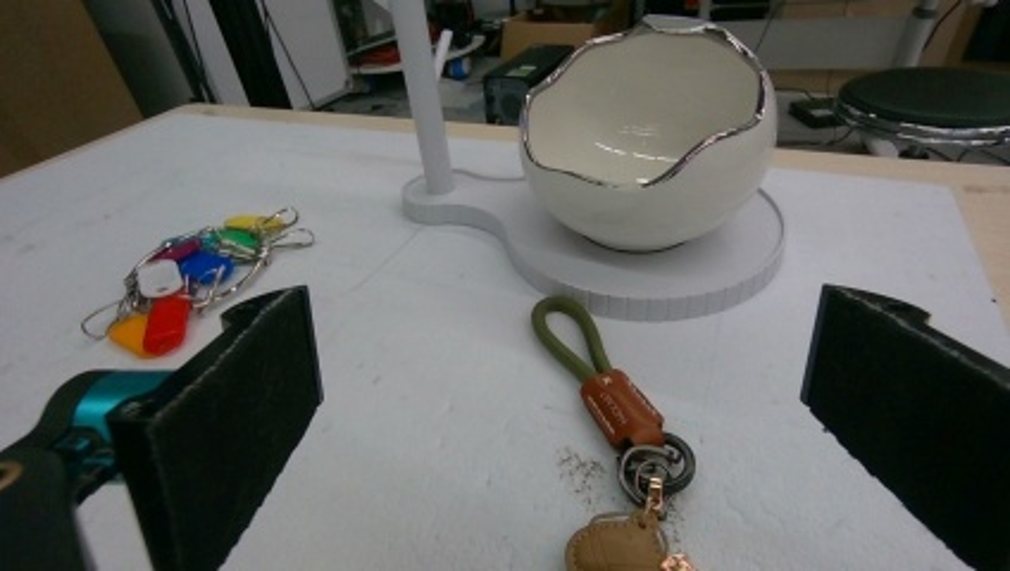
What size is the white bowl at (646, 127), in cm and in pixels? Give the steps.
True size: about 12.3 cm
Opposite edges: (530, 181), (774, 90)
Size in pixels = sqrt((774 - 530)^2 + (181 - 90)^2) = 260 px
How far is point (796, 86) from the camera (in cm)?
212.4
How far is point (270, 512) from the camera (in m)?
0.20
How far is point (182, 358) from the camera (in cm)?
27.9
